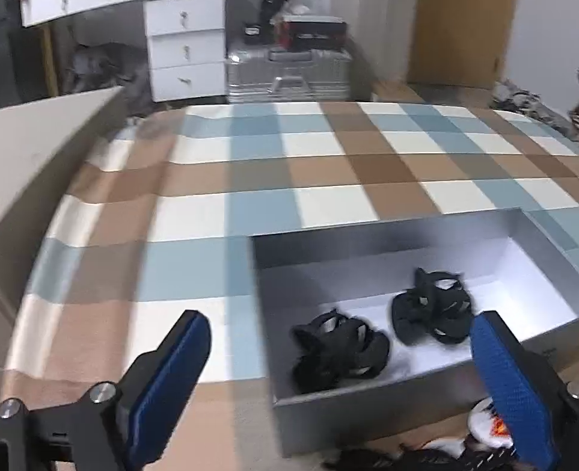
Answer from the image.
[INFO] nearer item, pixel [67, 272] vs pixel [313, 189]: Pixel [67, 272].
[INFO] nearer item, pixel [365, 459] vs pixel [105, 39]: Pixel [365, 459].
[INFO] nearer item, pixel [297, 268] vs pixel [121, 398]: Pixel [121, 398].
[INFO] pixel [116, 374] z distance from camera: 19.4 centimeters.
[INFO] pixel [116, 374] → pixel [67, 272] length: 10.9 centimeters.
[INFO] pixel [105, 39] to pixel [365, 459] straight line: 218.6 centimeters.
